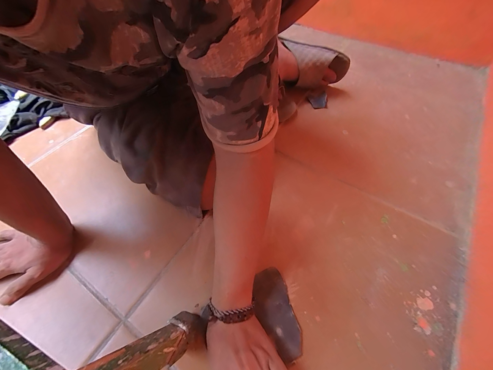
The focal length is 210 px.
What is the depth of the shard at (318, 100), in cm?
55.7
